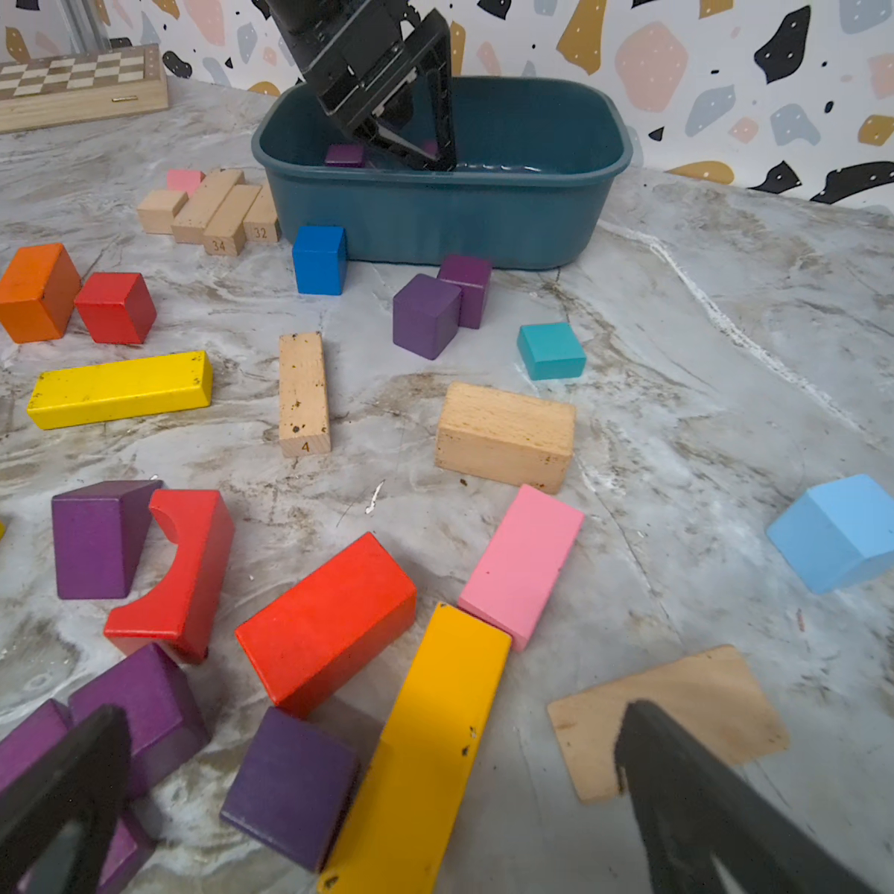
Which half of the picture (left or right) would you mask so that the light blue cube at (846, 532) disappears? right
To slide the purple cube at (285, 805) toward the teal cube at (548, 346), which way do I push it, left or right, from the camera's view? right
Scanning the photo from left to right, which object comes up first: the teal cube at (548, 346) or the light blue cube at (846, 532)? the teal cube
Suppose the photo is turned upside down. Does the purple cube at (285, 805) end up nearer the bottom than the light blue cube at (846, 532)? no
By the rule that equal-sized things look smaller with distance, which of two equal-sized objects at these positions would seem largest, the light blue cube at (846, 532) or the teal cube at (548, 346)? the light blue cube
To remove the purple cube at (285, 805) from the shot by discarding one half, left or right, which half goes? left
